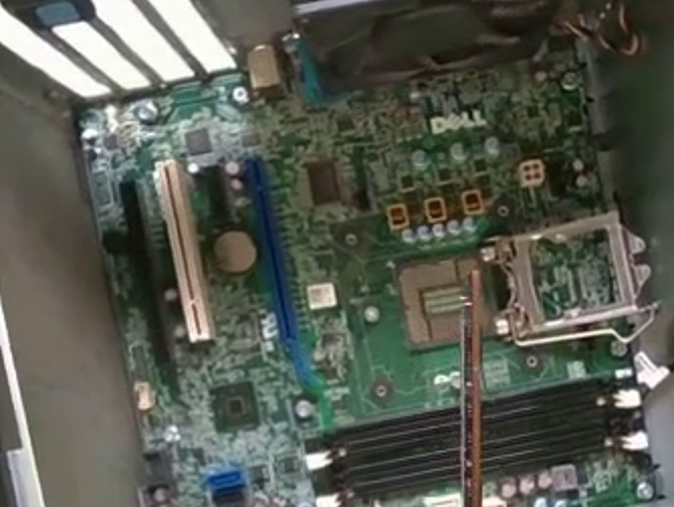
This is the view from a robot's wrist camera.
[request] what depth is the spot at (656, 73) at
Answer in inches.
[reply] I'd estimate 12.2 in.
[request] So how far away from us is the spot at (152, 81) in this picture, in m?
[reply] I'd say 0.398 m.
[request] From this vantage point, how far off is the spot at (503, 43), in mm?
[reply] Around 321 mm.
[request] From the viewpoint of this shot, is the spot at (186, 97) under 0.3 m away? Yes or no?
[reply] no
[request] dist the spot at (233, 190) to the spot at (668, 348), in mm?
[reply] I get 228 mm.
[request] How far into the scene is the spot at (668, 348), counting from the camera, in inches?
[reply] 15.0 in from the camera.
